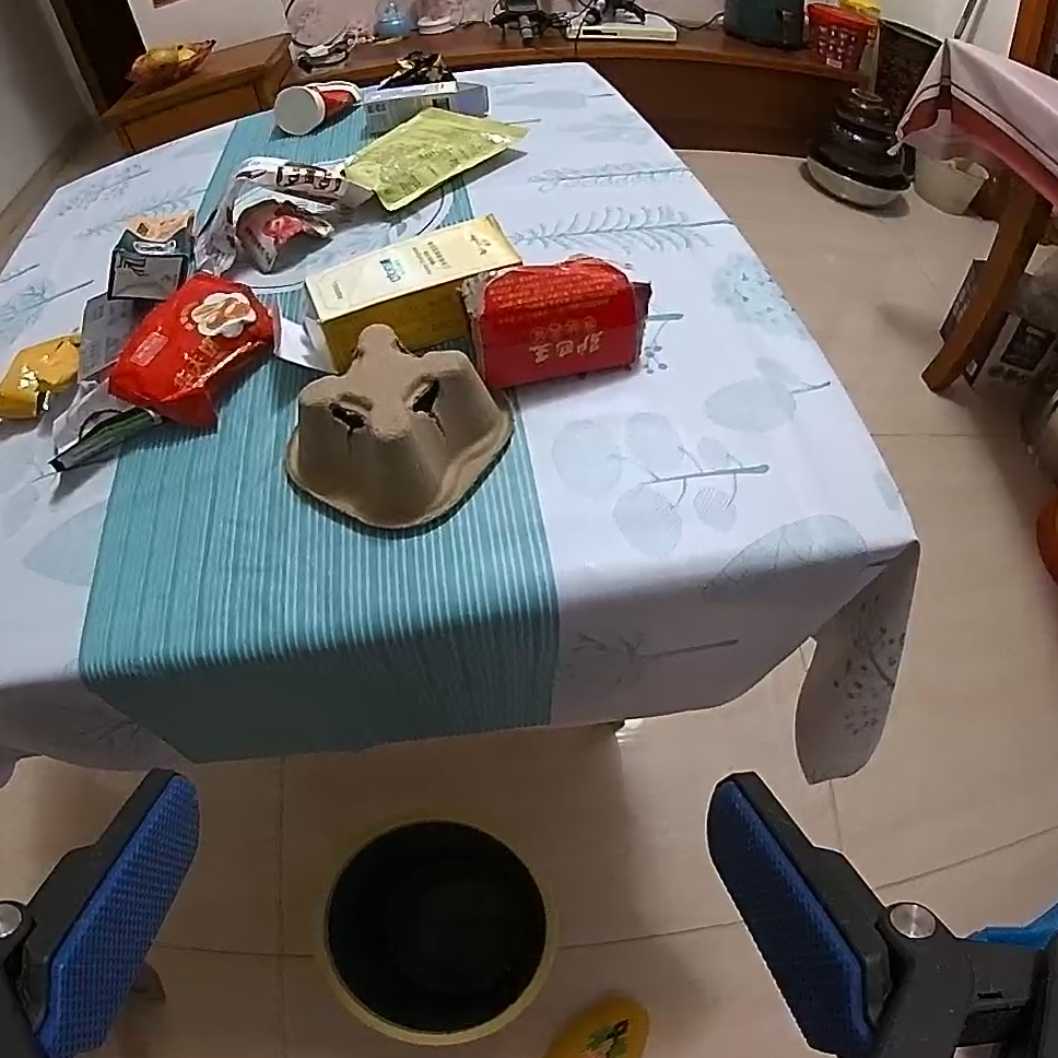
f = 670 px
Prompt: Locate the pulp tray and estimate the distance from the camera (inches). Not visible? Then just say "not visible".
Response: 401,437, 11.3 in

